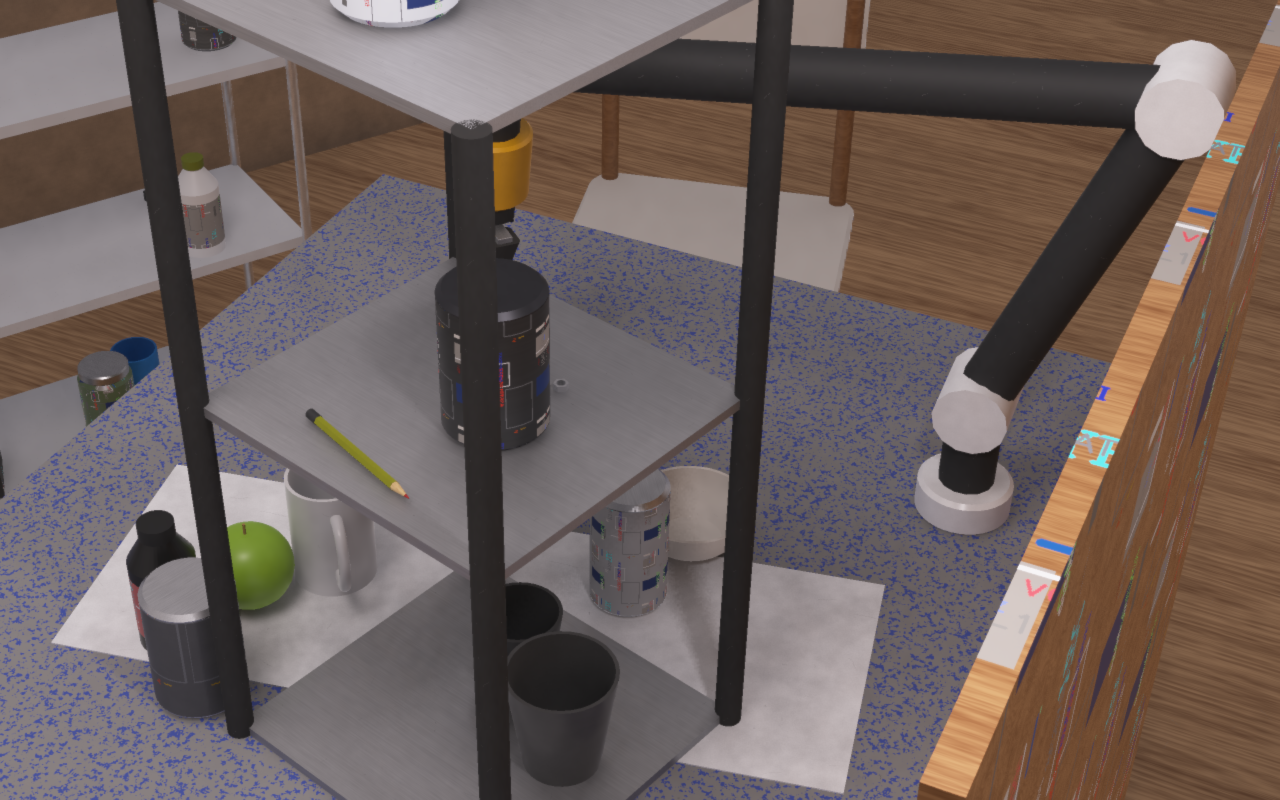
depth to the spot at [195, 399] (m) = 1.29
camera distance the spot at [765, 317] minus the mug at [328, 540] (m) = -0.30
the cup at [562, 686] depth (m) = 1.46
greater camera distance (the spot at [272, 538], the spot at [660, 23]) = spot at [272, 538]
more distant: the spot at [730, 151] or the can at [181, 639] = spot at [730, 151]
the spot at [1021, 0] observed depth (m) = 4.86
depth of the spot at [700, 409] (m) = 1.31
